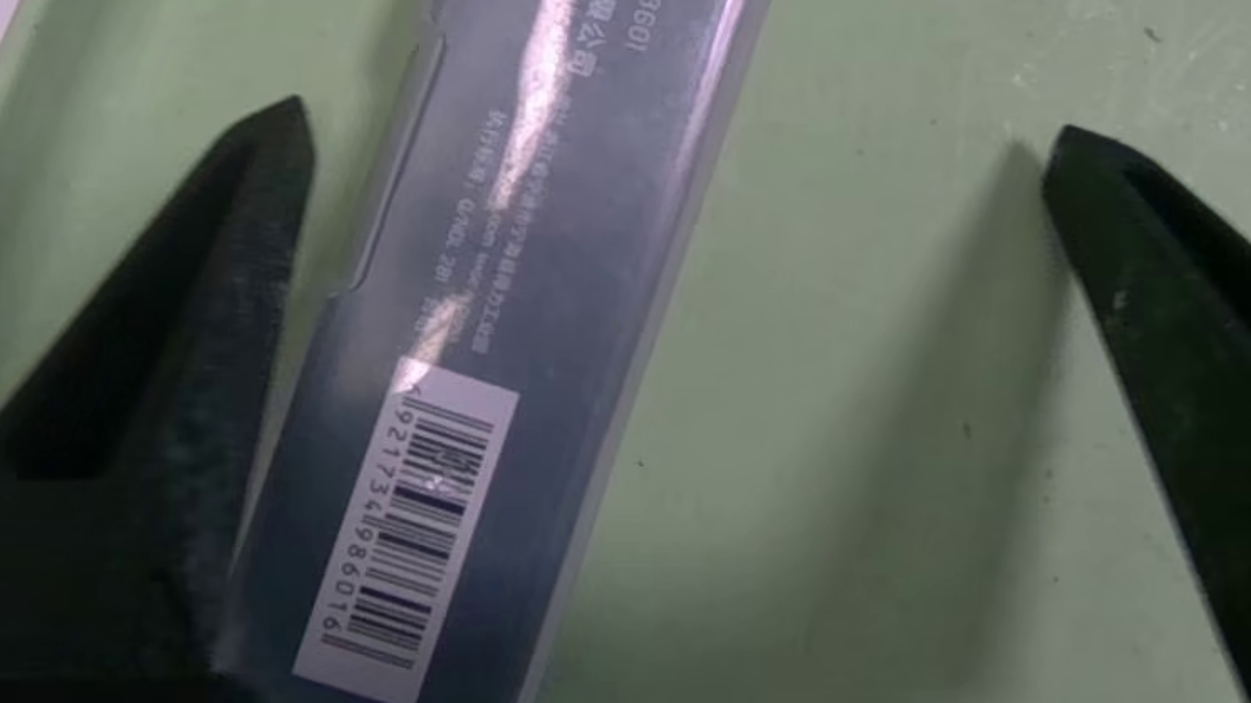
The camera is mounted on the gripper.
Input: How much jaw opening does the barcode label require? (Unit: metres)
Output: ~0.013m
